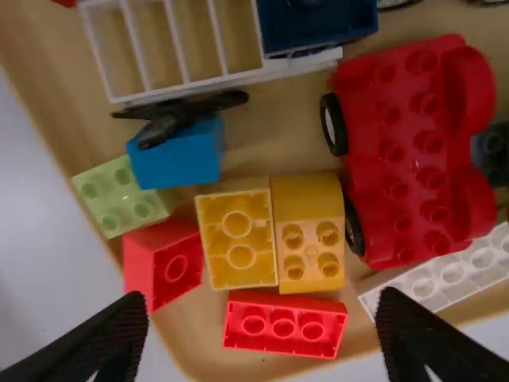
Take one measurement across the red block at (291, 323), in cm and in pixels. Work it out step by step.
Actual span ≈ 6.5 cm
Edge pixels: (226, 316), (344, 329)
Span in pixels = sqrt((344 - 226)^2 + (329 - 316)^2) = 119 px
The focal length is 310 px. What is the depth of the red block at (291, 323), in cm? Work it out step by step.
Distance from the camera = focal length * actual span / span in pixels = 310 * 6.5 / 119 = 16.9 cm
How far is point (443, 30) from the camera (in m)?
0.136
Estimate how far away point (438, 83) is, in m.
0.119
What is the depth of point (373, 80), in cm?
11.9
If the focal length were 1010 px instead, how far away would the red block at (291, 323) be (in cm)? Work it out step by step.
Distance from the camera = focal length * actual span / span in pixels = 1010 * 6.5 / 119 = 55.2 cm
